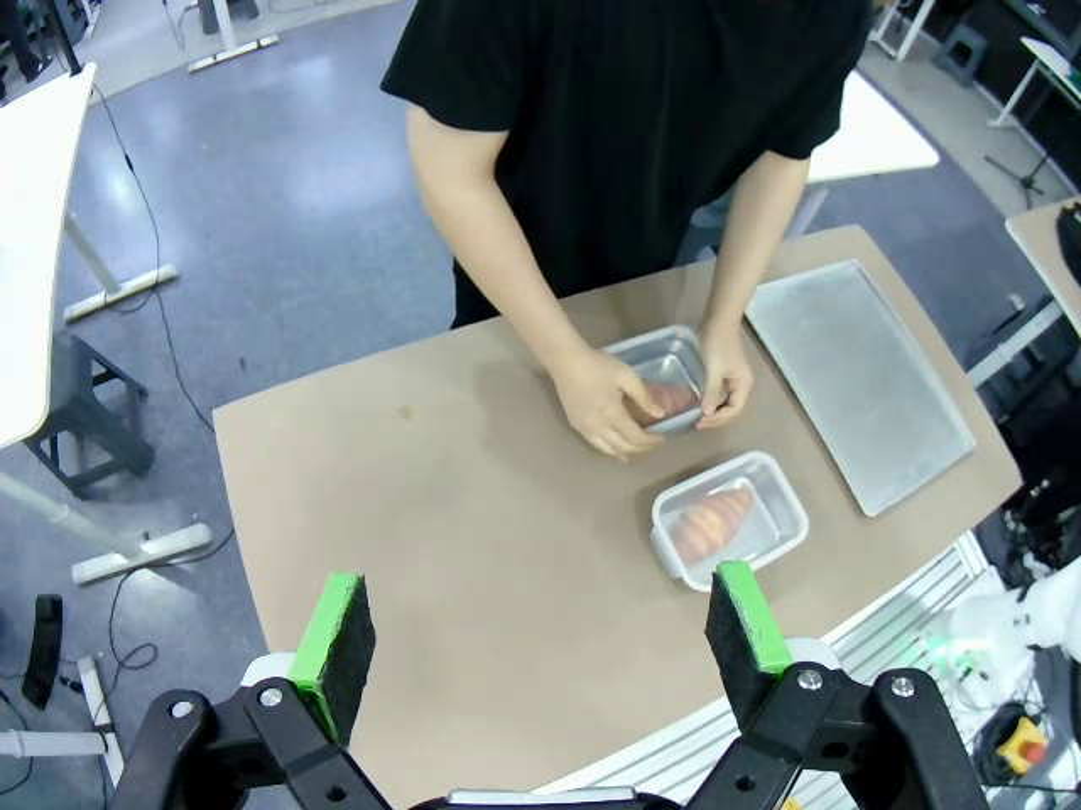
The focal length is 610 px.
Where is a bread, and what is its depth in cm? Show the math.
Location: (706, 527)
Opposite edges: (701, 499), (728, 544)
Span in the image = sqrt((728 - 701)^2 + (544 - 499)^2) = 52 px
Actual span ≈ 6.8 cm
Depth = focal length * actual span / span in the image = 610 * 6.8 / 52 = 79.8 cm
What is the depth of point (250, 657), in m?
1.424
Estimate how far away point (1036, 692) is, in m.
0.791
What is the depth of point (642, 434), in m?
0.741
